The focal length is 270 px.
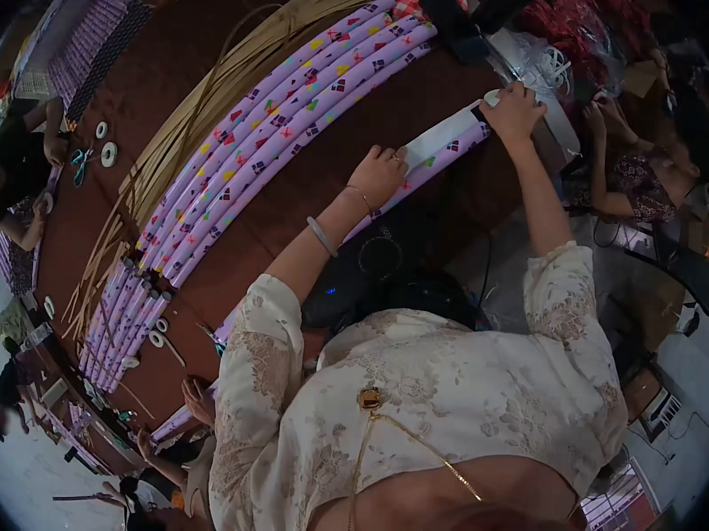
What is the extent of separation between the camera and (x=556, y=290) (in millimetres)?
252

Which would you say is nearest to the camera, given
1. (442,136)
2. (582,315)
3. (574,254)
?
(582,315)

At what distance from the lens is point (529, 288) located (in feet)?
1.04

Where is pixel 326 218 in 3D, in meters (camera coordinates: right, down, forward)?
(-0.038, -0.063, 0.362)

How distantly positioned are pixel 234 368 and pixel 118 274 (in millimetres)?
529

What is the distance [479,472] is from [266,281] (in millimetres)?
295

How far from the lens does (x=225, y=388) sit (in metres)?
0.24

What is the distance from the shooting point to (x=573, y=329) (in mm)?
202

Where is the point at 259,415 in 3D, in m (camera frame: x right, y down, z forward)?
(-0.092, 0.146, 0.223)

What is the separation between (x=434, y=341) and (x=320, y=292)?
0.27 m

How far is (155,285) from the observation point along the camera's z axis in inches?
20.52

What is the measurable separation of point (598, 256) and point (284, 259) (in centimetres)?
213.0

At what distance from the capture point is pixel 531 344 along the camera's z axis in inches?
8.04

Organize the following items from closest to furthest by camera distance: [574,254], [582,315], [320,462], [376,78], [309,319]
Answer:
[320,462] < [582,315] < [574,254] < [376,78] < [309,319]

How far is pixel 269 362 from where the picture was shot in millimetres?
269

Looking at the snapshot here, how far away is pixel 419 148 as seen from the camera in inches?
17.41

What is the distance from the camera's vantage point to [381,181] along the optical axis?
0.39 meters

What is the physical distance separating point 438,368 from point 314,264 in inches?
7.87

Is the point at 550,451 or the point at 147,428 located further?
the point at 147,428

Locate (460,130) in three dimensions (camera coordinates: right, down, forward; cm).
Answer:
(19.3, -24.4, 42.1)

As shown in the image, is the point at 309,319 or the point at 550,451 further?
the point at 309,319

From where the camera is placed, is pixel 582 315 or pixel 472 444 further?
pixel 582 315

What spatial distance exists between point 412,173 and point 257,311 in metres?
0.34
